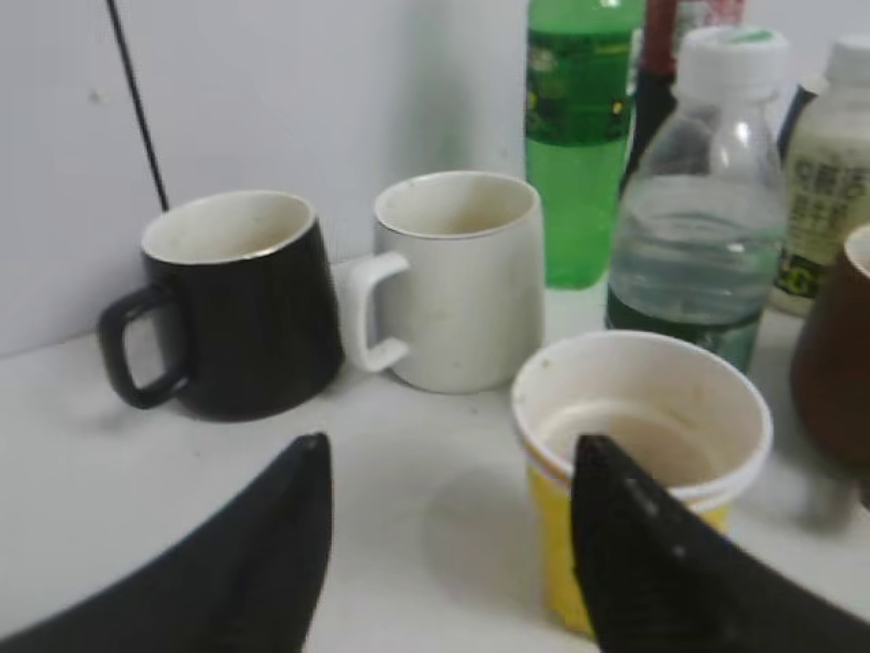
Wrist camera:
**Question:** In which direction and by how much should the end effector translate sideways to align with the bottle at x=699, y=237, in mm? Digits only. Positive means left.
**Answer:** -87

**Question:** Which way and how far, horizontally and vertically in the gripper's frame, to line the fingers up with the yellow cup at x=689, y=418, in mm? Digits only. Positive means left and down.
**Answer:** [-78, 35]

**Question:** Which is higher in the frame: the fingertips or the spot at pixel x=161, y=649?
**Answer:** the fingertips

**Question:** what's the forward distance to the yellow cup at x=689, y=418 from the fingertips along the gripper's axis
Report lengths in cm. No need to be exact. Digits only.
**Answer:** 9

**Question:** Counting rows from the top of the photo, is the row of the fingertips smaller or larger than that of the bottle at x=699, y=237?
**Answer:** larger

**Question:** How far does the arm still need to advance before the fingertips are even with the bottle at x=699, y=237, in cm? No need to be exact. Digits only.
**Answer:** 13

